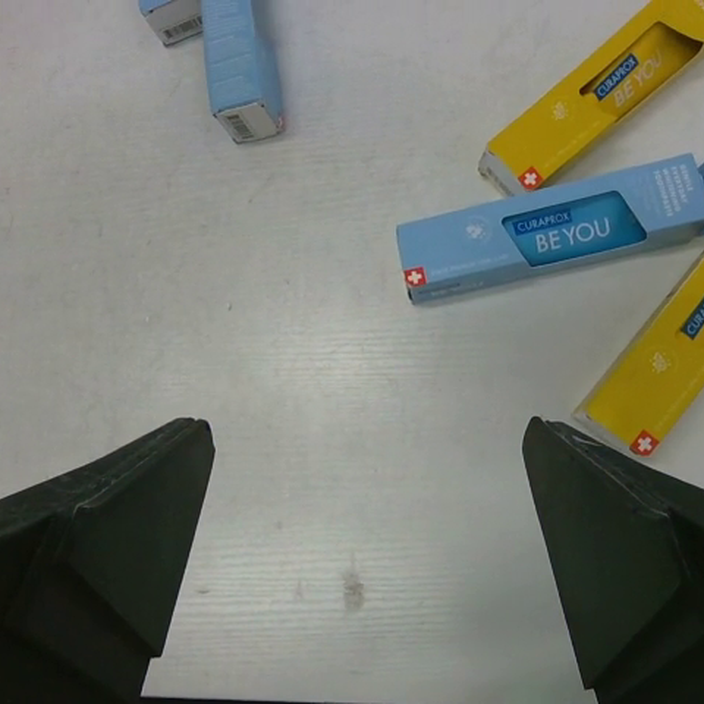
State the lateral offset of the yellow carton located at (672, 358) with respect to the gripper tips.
right 14.9 cm

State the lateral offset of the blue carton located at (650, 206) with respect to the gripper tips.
right 14.6 cm

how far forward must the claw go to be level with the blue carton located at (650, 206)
16.2 cm

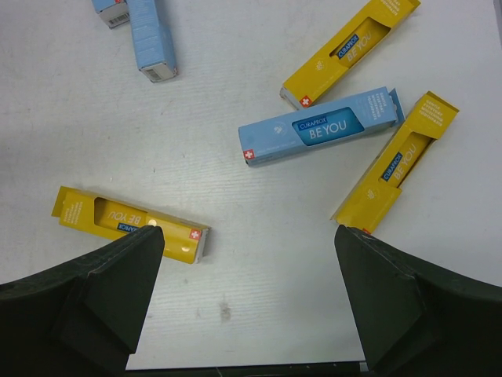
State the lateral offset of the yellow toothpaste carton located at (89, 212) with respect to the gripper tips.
left 16.8 cm

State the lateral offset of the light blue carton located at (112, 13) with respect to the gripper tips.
left 15.9 cm

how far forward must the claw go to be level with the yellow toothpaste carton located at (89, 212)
11.0 cm

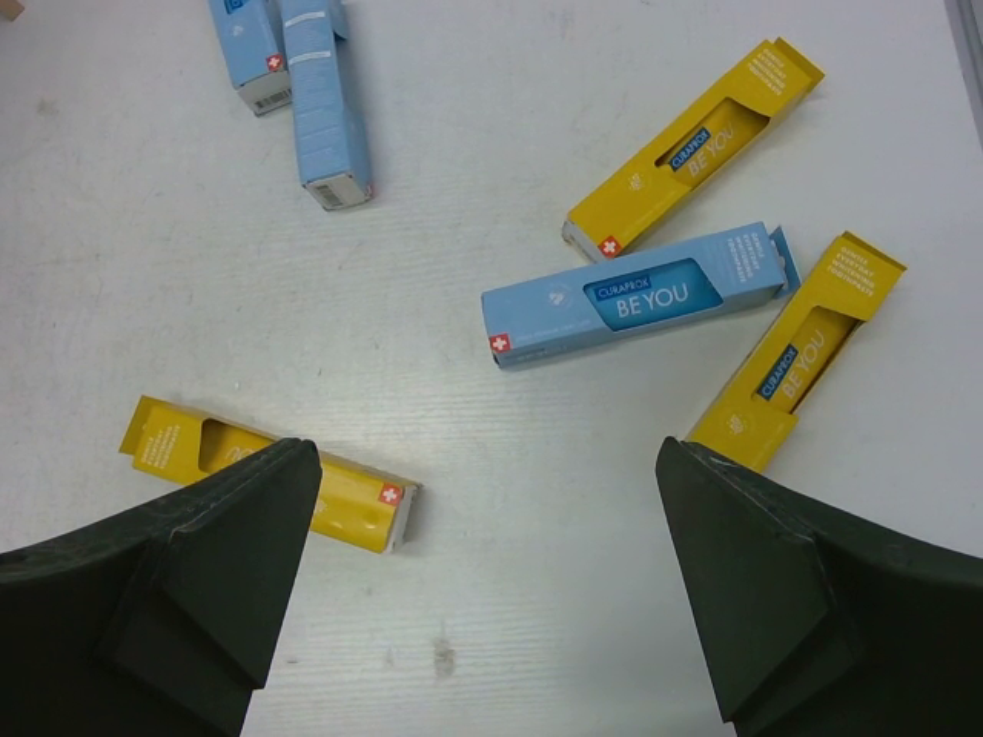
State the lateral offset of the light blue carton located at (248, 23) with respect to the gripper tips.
left 15.5 cm

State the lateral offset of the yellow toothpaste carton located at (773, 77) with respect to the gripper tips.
right 16.4 cm

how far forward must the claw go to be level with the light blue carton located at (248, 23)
34.4 cm

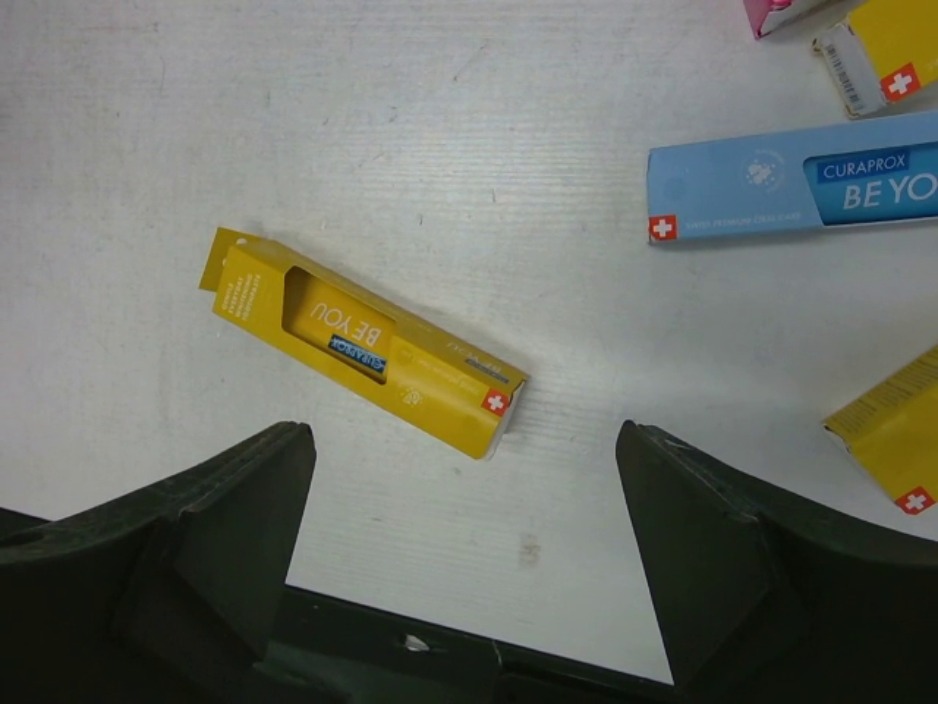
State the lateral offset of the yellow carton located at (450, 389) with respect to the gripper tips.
left 0.4 cm

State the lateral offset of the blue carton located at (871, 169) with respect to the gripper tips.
right 15.3 cm

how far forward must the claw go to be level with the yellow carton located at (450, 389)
7.4 cm

